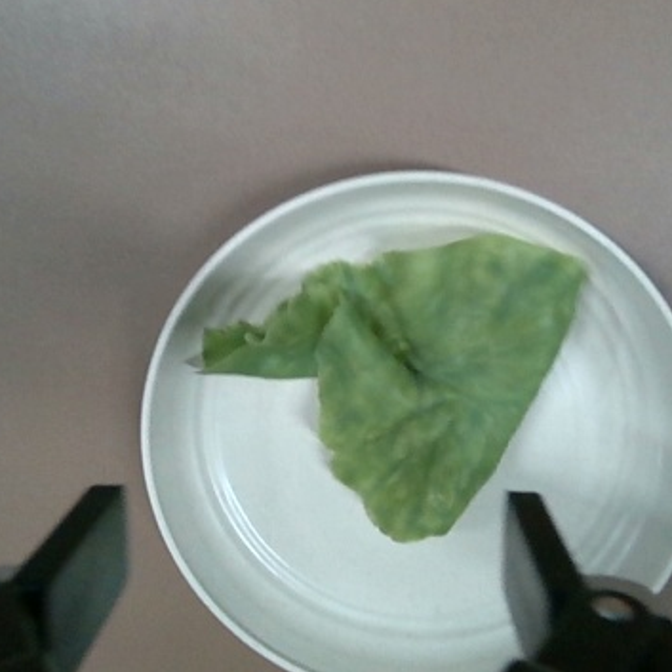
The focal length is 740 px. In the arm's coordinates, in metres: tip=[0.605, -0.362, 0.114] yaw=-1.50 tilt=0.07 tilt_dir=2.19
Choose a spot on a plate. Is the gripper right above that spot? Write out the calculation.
Plate: at (375, 617)
Spot straight below the gripper: (349, 398)
Gap right in the picture ≈ 0.007 m
Gap up in the picture ≈ -0.092 m
Picture right, in the arm's axes = (cos(yaw), sin(yaw)) = (cos(-1.50), sin(-1.50)) = (0.071, -0.997)
Picture up, in the arm's axes = (-sin(yaw), cos(yaw)) = (0.997, 0.071)
Move = gap right × picture right + gap up × picture up = 0.007 × (0.071, -0.997) + (-0.092) × (0.997, 0.071) = (-0.091, -0.014) m
New position = tip + move = (0.605, -0.362) + (-0.091, -0.014) = (0.514, -0.376) m
Length of the move = √((-0.091)² + (-0.014)²) = 0.092 m
Lined up (within 0.02 m)? 0.092 ≥ 0.02, so no
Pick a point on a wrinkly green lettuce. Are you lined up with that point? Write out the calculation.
Wrinkly green lettuce: at (429, 347)
Spot straight below the gripper: (349, 398)
Gap right in the picture ≈ 0.027 m
Gap up in the picture ≈ 0.018 m
Picture right, in the arm's axes = (cos(yaw), sin(yaw)) = (cos(-1.50), sin(-1.50)) = (0.071, -0.997)
Picture up, in the arm's axes = (-sin(yaw), cos(yaw)) = (0.997, 0.071)
Move = gap right × picture right + gap up × picture up = 0.027 × (0.071, -0.997) + 0.018 × (0.997, 0.071) = (0.020, -0.026) m
New position = tip + move = (0.605, -0.362) + (0.020, -0.026) = (0.625, -0.388) m
Length of the move = √(0.020² + (-0.026)²) = 0.033 m
Lined up (within 0.02 m)? 0.033 ≥ 0.02, so no
